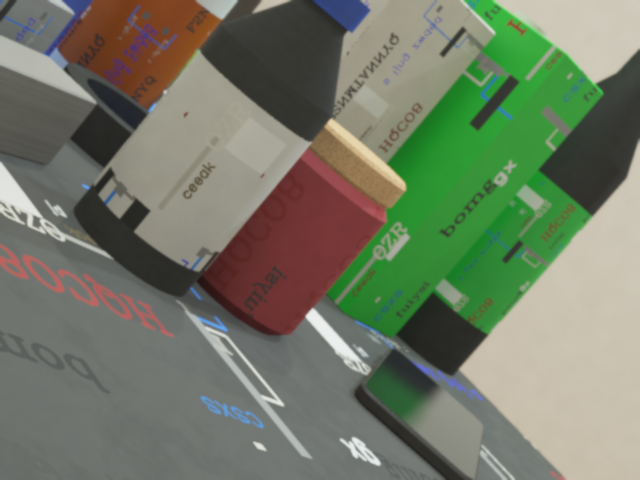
Question: From the camera's point of view, is the phone near (423, 416) or point (587, 392) farther away?
Answer: Point (587, 392) is deeper.

Question: depth of point (111, 83)
Answer: That's 30.2 in.

Question: Need the closer of point (624, 208) and the jar near (303, 234) to the camera.
Answer: The jar near (303, 234), it seems.

Question: I want to know how far point (199, 35) is from the camera.
Answer: About 30.6 in from the camera.

Question: Given the bottle near (219, 141) and point (478, 437), return the one farther from the camera.
Answer: Point (478, 437) is more distant.

Question: Estimate depth: point (338, 33).
Answer: I'd say 21.5 in.

Question: Find the distance between the bottle near (219, 141) and the jar near (303, 234).
Answer: Best guess: 3.1 in.

